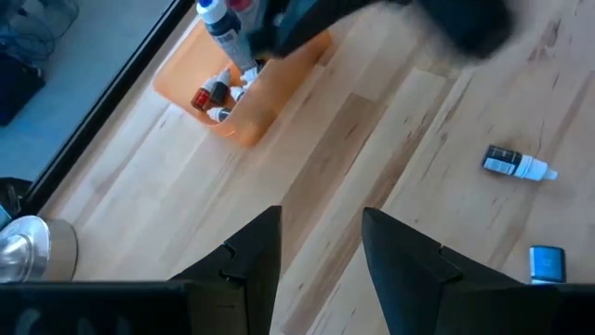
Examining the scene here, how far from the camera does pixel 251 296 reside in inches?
2.42

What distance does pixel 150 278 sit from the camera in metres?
0.322

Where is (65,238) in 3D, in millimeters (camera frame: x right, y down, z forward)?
(-289, 84, 368)

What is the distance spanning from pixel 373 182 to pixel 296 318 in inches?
5.45

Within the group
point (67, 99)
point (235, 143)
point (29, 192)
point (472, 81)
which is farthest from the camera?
point (67, 99)

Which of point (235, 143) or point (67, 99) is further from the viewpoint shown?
point (67, 99)

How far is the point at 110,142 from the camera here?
0.414m

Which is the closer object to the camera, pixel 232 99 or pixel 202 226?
pixel 202 226

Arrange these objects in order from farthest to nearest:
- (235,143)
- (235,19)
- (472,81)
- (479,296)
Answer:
(235,143) → (235,19) → (472,81) → (479,296)

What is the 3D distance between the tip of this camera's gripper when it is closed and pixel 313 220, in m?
0.179

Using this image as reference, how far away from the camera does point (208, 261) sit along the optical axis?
65 millimetres

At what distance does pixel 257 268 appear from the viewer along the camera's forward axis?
0.065 m

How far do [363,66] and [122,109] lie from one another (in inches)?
13.44

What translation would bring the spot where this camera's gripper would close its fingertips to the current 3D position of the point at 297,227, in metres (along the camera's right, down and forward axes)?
(-0.013, 0.036, 0.179)

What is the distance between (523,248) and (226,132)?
0.272 metres

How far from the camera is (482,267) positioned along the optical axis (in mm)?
65

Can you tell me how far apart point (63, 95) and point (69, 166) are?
6.622 feet

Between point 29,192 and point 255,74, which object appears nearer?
point 255,74

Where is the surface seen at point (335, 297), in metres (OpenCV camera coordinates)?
(0.030, 0.108, 0.257)

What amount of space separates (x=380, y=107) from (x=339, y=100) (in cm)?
4.4

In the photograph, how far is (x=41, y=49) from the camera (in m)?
2.262

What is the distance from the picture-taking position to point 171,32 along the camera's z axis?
0.458 m

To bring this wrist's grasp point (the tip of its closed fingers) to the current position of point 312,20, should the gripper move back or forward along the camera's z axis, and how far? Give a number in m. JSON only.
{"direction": "forward", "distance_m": 0.052}

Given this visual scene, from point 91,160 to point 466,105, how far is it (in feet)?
1.529

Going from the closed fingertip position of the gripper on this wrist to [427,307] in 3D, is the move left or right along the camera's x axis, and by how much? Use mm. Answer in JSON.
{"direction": "right", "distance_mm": 18}

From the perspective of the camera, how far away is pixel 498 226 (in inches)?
9.27

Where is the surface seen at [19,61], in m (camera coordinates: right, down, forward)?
(-1.927, -0.743, 2.051)
